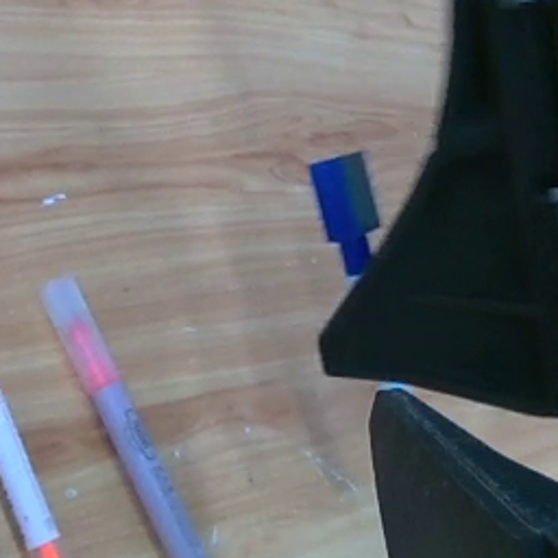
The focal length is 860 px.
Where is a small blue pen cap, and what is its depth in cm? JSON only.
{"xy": [341, 179], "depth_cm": 22.9}
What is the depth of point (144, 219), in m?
0.315
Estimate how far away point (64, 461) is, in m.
0.265
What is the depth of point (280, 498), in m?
0.294
